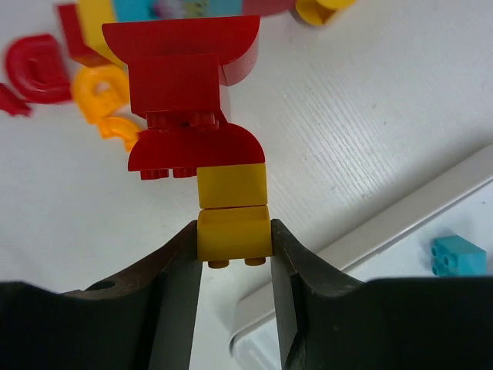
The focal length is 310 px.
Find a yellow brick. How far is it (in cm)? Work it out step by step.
Location: (226, 186)
Edges: (198, 188), (267, 184)
Span in pixels = sqrt((267 - 198)**2 + (188 - 184)**2) = 69 px
Real span ~ 3.1 cm
Depth = focal length * real span / span in pixels = 310 * 3.1 / 69 = 13.9 cm
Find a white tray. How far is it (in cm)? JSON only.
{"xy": [387, 247], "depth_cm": 20.8}
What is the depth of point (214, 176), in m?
0.137
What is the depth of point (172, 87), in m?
0.105
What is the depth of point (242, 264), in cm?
26.5
